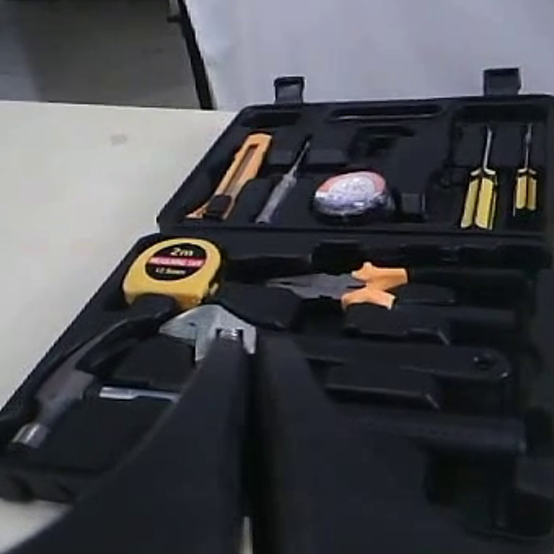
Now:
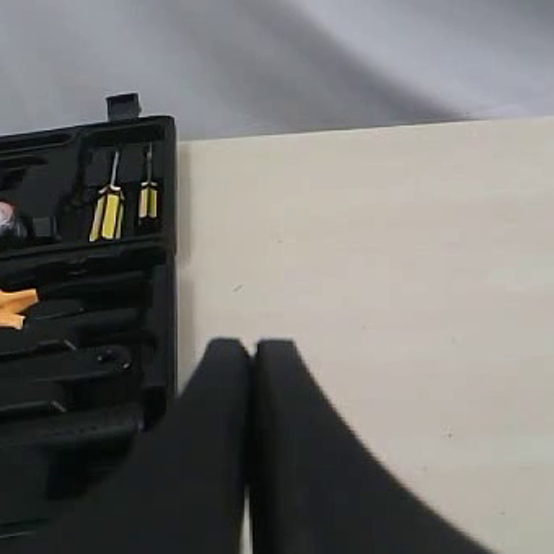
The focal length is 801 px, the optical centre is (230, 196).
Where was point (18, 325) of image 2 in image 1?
[389, 304]
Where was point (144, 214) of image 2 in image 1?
[521, 205]
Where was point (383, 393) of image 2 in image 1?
out of view
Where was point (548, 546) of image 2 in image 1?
out of view
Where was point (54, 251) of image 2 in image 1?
[425, 233]
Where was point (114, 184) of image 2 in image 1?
[488, 167]
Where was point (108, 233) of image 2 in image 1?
[482, 222]
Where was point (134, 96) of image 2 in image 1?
[515, 71]
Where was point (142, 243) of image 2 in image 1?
[522, 240]
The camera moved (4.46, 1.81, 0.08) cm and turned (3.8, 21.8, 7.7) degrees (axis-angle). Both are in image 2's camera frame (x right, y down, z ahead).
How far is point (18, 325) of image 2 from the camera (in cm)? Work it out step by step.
Same point in image 1: (389, 304)
Lens distortion: small
Corrected for the turn = (389, 304) rotated by (-3.8, -21.8, -7.7) degrees = (98, 357)
Shift in x = 98 − 18 = 80 px
Pixels from centre = 98 − 230 = -132 px
Depth = (focal length × move right − pixels from centre × move ahead) / shift = (801 × 4.46 − (-132) × 0.08) / 80 = (3572.46 − (-10.56)) / 80 = 3583.02 / 80 = 44.8 cm
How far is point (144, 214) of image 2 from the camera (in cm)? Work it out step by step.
Same point in image 1: (521, 205)
Lens distortion: small
Corrected for the turn = (521, 205) rotated by (-3.8, -21.8, -7.7) degrees = (207, 240)
Shift in x = 207 − 144 = 63 px
Pixels from centre = 207 − 230 = -23 px
Depth = (focal length × move right − pixels from centre × move ahead) / shift = (801 × 4.46 − (-23) × 0.08) / 63 = (3572.46 − (-1.84)) / 63 = 3574.3 / 63 = 56.7 cm
